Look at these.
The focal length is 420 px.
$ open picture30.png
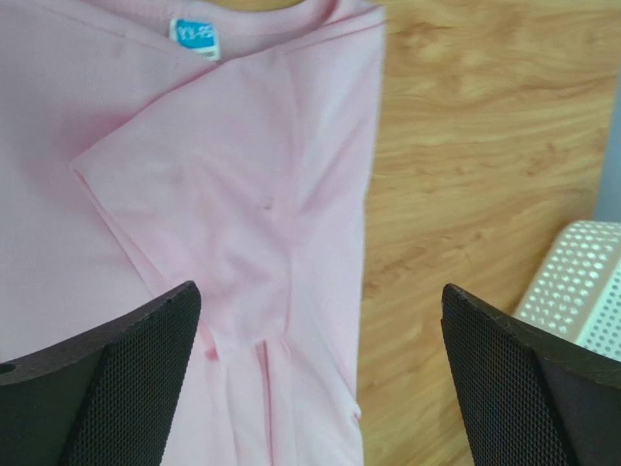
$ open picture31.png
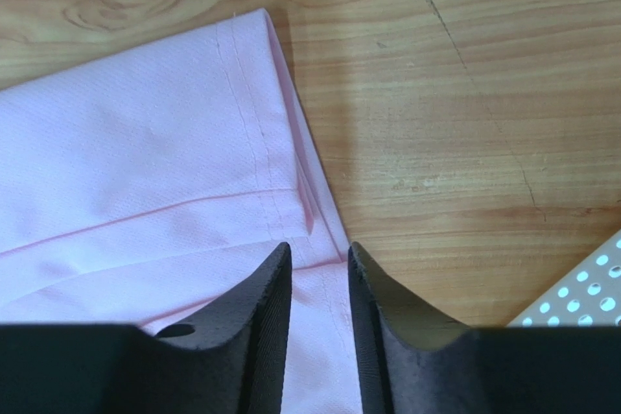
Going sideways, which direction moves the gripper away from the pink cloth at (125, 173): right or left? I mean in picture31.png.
Right.
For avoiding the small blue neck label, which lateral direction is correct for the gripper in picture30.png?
Right.
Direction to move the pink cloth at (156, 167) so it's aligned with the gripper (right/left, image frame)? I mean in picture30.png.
Right.
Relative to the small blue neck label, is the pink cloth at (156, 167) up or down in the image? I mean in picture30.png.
Down.
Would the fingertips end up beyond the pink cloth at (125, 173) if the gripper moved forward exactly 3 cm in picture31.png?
No.
